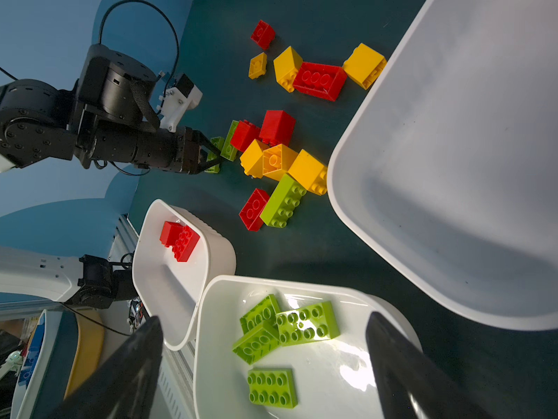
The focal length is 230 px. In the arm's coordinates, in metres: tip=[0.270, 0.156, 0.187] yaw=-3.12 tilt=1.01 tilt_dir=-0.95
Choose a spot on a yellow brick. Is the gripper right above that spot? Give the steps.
Yellow brick: pixel (307, 169)
Where the gripper would land: (359, 301)
Error right in the image ≈ -0.052 m
Error up in the image ≈ 0.124 m
Image right, in the arm's axes = (cos(yaw), sin(yaw)) = (cos(-3.12), sin(-3.12)) = (-1.000, -0.022)
Image up, in the arm's axes = (-sin(yaw), cos(yaw)) = (0.022, -1.000)
Move = error right × image right + error up × image up = -0.052 × (-1.000, -0.022) + 0.124 × (0.022, -1.000) = (0.055, -0.123) m
New position = tip + move = (0.270, 0.156) + (0.055, -0.123) = (0.325, 0.033) m
Distance to move = √(0.055² + (-0.123)²) = 0.135 m
Lined up (within 0.02 m)? 0.135 ≥ 0.02, so no
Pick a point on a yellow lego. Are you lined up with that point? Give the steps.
Yellow lego: pixel (365, 63)
Where the gripper would land: (359, 301)
Error right in the image ≈ 0.021 m
Error up in the image ≈ 0.227 m
Image right, in the arm's axes = (cos(yaw), sin(yaw)) = (cos(-3.12), sin(-3.12)) = (-1.000, -0.022)
Image up, in the arm's axes = (-sin(yaw), cos(yaw)) = (0.022, -1.000)
Move = error right × image right + error up × image up = 0.021 × (-1.000, -0.022) + 0.227 × (0.022, -1.000) = (-0.016, -0.227) m
New position = tip + move = (0.270, 0.156) + (-0.016, -0.227) = (0.254, -0.071) m
Distance to move = √((-0.016)² + (-0.227)²) = 0.228 m
Lined up (within 0.02 m)? 0.228 ≥ 0.02, so no
